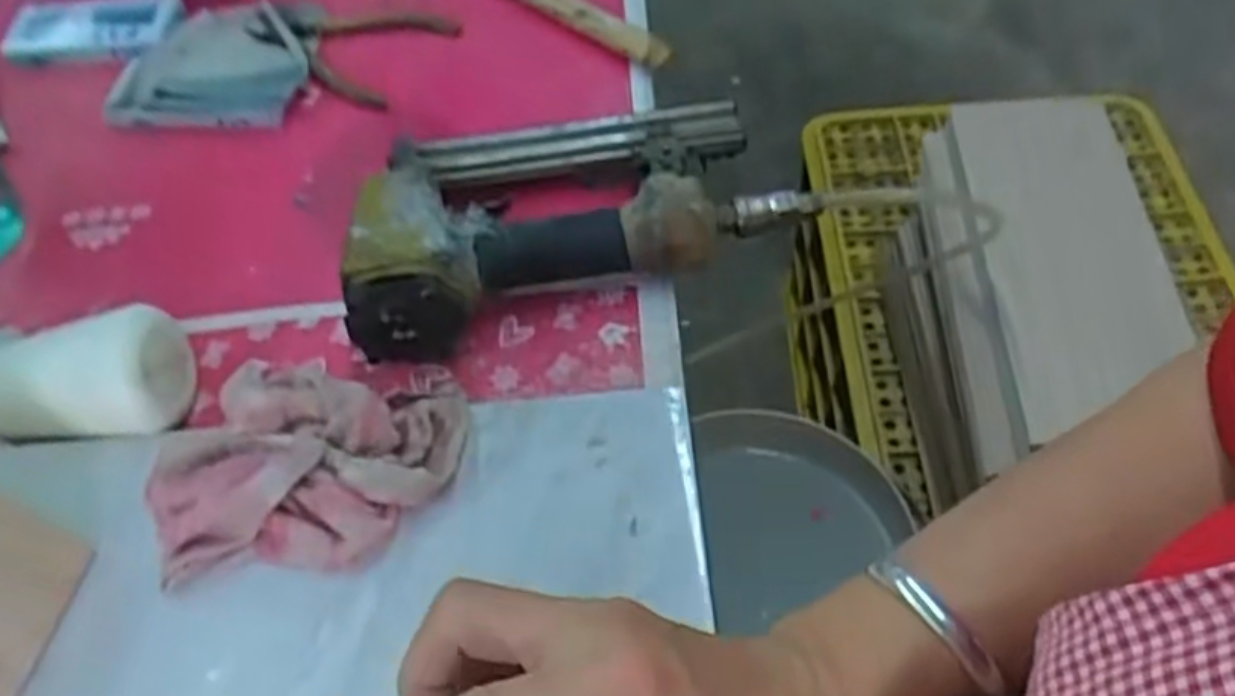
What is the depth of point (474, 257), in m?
0.526
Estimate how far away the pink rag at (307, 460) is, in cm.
46.4
